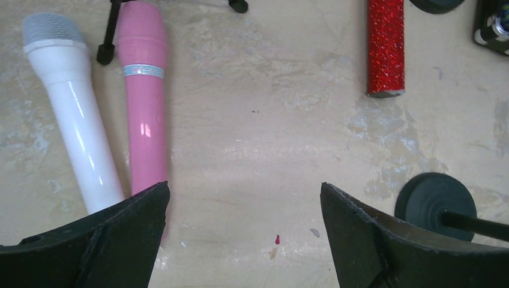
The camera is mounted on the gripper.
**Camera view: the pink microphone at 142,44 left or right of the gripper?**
left

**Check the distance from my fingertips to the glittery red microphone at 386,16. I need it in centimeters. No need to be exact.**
28 centimetres

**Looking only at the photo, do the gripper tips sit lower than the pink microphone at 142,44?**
yes

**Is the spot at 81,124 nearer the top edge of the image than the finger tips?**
yes

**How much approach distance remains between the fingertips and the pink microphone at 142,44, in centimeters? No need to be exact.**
14 centimetres

